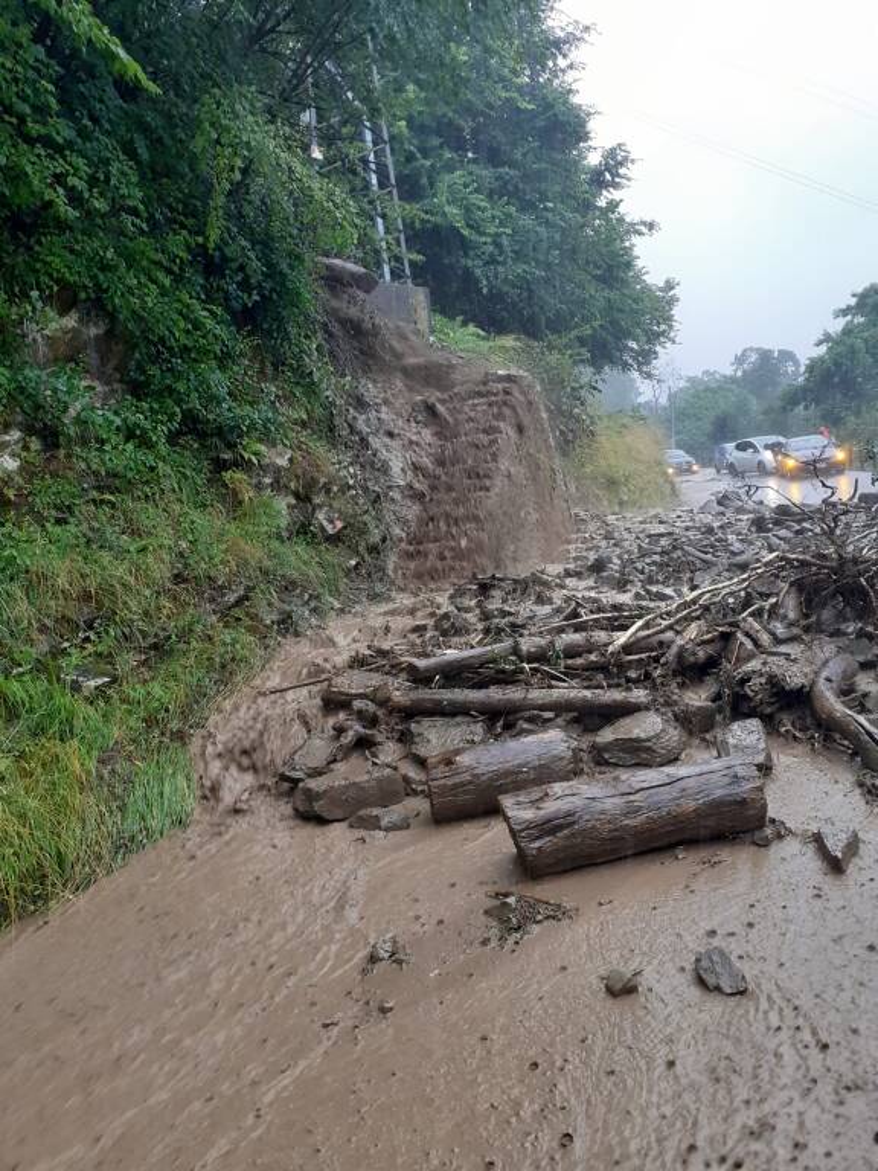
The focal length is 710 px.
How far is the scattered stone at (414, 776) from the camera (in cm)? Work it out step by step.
Endpoints: (406, 756), (420, 795)
True span ≈ 24.9 cm
Apparent span = √((420 − 406)² + (795 − 756)²) = 41 px
Depth = focal length × true span / apparent span = 710 × 24.9 / 41 = 431.2 cm
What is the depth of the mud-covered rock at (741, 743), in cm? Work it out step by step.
Endpoints: (716, 746), (769, 746)
True span ≈ 29.4 cm
Apparent span = 769 − 716 = 53 px
Depth = focal length × true span / apparent span = 710 × 29.4 / 53 = 393.8 cm
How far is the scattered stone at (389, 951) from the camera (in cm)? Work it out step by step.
Endpoints: (365, 958), (409, 958)
True span ≈ 17.7 cm
Apparent span = 409 − 365 = 44 px
Depth = focal length × true span / apparent span = 710 × 17.7 / 44 = 285.6 cm
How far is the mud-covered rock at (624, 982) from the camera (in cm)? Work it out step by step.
Endpoints: (601, 981), (640, 981)
True span ≈ 13.3 cm
Apparent span = 640 − 601 = 39 px
Depth = focal length × true span / apparent span = 710 × 13.3 / 39 = 242.1 cm
